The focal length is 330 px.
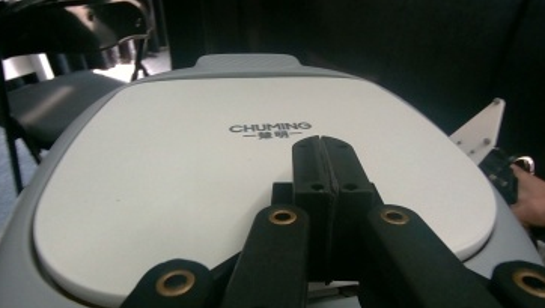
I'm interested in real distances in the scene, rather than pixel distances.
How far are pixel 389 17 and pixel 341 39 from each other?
206mm

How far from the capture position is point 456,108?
3.960ft

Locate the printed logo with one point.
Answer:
(270, 131)

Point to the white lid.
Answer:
(196,170)

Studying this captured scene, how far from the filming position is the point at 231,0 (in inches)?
58.31

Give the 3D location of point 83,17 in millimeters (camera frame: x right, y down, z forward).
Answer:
(-457, -333, 813)

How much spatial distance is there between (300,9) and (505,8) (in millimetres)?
732

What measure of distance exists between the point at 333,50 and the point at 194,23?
23.52 inches

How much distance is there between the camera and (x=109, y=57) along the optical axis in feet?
7.22

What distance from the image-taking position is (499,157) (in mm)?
330

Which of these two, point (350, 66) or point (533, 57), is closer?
point (533, 57)

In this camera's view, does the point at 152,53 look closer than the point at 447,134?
No

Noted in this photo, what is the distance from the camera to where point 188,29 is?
1418mm

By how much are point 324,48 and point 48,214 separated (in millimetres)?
1394

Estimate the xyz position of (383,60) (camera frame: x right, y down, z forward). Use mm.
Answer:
(437, -368, 1267)

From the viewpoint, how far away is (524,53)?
1020 mm

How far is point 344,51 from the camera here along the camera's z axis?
52.67 inches

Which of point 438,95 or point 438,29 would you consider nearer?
point 438,29

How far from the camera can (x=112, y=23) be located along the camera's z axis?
88.5 cm
